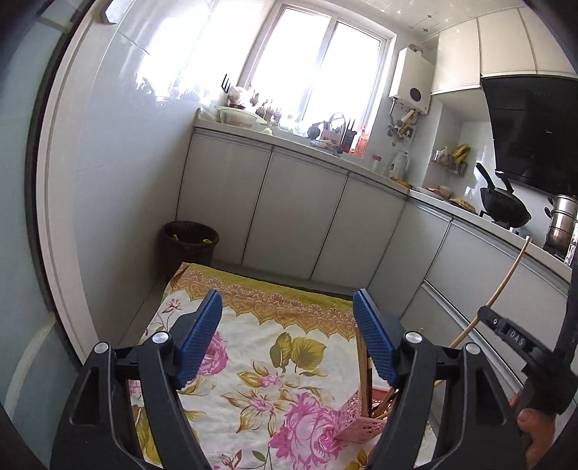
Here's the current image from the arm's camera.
Input: What distance separates pixel (x=407, y=342) from the camera? No need to be exact.
Output: The photo places pixel (x=407, y=342) at a depth of 7 centimeters.
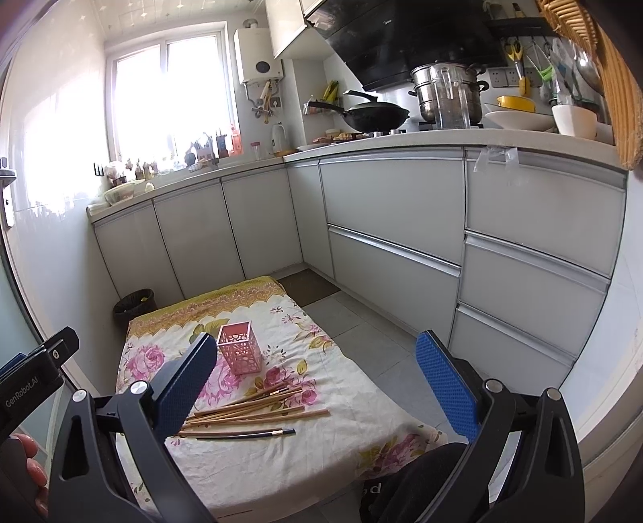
Input: What distance separates pixel (x=340, y=414) from the camera? No need to be exact.
Output: The photo places pixel (x=340, y=414) at a depth of 40 centimeters.
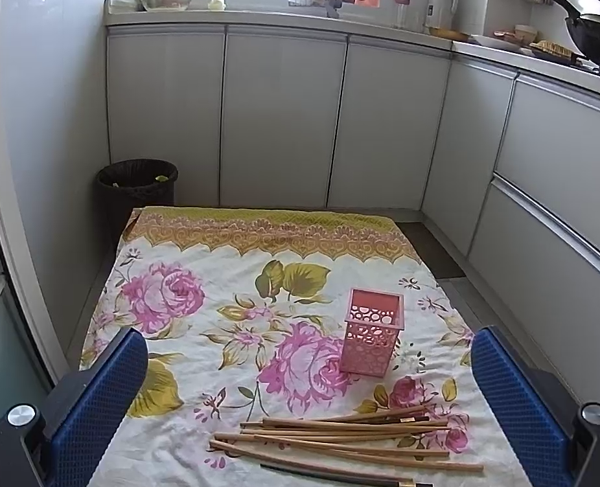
Input: What distance separates pixel (x=397, y=161) from the camera? No need to be exact.
Output: The photo places pixel (x=397, y=161) at a depth of 148 centimeters.
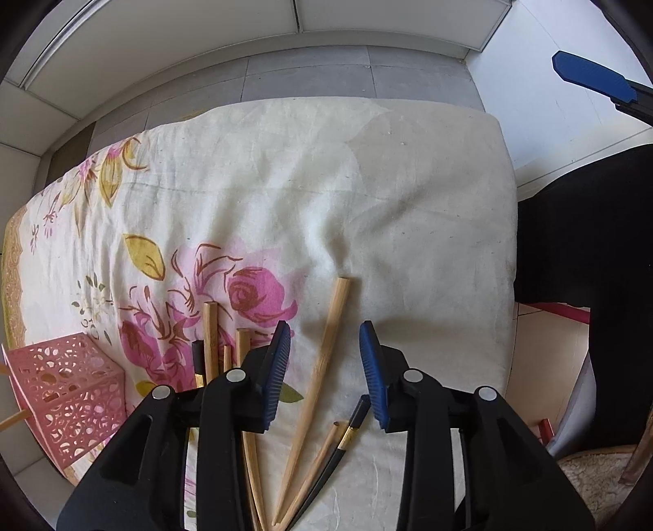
Input: What distance separates pixel (x=199, y=277) from the camera? No need to be exact.
Output: The photo places pixel (x=199, y=277) at a depth of 14 centimeters.
